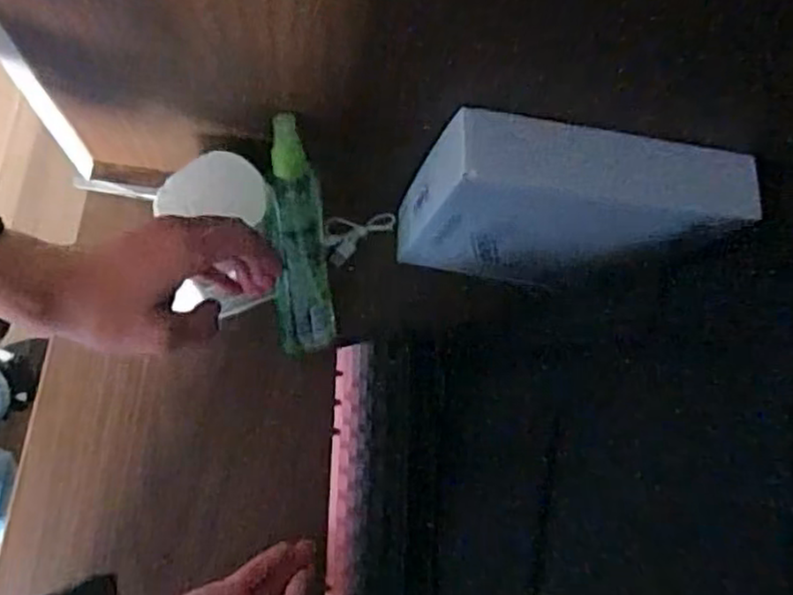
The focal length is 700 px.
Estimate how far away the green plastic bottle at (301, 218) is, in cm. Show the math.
Opposite edges: (283, 113), (310, 352)
Physical span: about 18.7 cm
Span in pixels = sqrt((310 - 283)^2 + (352 - 113)^2) = 241 px
Depth = focal length * physical span / span in pixels = 700 * 18.7 / 241 = 54.3 cm
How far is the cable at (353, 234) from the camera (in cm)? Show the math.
Opposite edges: (323, 236), (395, 230)
Physical span: about 6.7 cm
Span in pixels = sqrt((395 - 323)^2 + (236 - 230)^2) = 72 px
Depth = focal length * physical span / span in pixels = 700 * 6.7 / 72 = 65.1 cm
